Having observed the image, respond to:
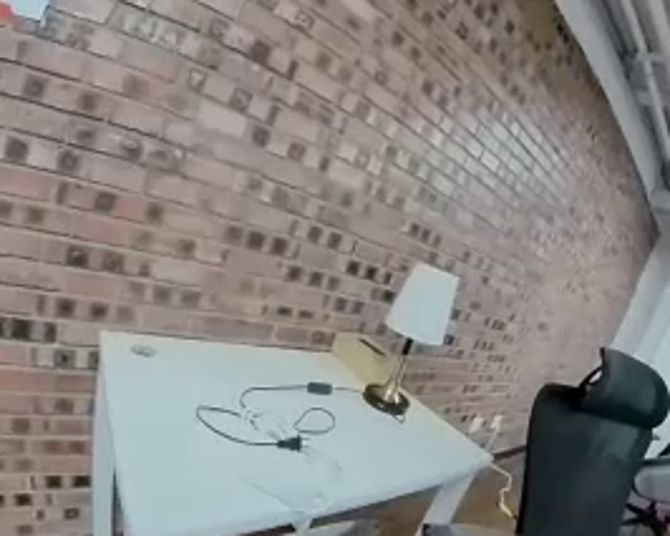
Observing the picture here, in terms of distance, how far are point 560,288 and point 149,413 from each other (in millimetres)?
2232

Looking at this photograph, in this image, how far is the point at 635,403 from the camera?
70.7 cm

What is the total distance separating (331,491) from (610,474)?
0.770m

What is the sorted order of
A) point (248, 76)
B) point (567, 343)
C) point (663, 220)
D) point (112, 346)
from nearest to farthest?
point (112, 346)
point (248, 76)
point (567, 343)
point (663, 220)

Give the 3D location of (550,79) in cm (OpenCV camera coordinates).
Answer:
(88.6, -85.9, 145.1)

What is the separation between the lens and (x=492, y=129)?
1.348 m

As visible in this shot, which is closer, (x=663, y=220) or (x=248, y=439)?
(x=248, y=439)

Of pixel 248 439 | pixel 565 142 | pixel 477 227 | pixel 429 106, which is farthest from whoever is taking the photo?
pixel 565 142

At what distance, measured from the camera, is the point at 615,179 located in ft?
6.915

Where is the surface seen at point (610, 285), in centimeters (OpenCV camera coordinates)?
(222.4, 6.0, 261.4)

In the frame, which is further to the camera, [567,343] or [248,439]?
[567,343]

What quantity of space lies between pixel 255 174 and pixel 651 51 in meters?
1.969

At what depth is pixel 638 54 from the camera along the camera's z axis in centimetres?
145.3

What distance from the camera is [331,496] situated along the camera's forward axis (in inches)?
20.58

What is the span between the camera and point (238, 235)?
3.170 ft

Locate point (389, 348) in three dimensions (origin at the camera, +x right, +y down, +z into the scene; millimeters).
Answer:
(198, 297, 1374)

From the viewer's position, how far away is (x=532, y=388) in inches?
88.95

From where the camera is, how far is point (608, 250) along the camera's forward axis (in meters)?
2.361

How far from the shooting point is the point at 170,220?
0.869 m

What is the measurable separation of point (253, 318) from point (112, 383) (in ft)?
1.486

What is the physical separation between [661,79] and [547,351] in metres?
1.788

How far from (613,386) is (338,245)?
32.42 inches

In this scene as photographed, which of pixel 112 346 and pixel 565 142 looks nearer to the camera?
pixel 112 346
